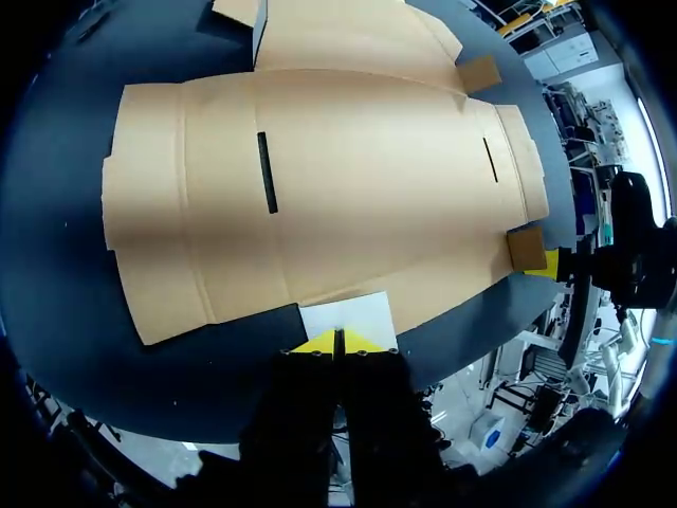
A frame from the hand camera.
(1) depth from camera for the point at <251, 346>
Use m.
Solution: 0.101 m
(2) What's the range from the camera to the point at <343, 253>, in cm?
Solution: 11.6 cm
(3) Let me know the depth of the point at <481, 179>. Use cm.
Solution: 15.5 cm
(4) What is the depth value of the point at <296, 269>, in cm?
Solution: 10.9 cm
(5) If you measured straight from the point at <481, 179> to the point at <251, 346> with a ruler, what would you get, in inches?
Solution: 8.1 in
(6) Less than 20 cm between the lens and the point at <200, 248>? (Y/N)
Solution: Y
